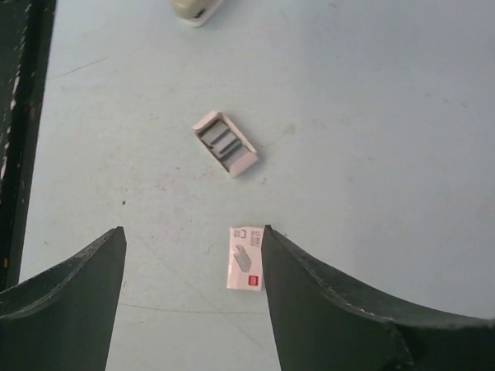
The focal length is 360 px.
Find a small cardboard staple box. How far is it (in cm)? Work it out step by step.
Location: (245, 275)
Endpoints: (244, 289), (247, 227)
Apparent span = sqrt((247 - 244)^2 + (289 - 227)^2) = 62 px
True span: about 5.3 cm
Depth = focal length * true span / apparent span = 360 * 5.3 / 62 = 30.8 cm
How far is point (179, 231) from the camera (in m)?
0.34
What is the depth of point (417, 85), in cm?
32.5
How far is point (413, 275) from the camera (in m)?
0.30
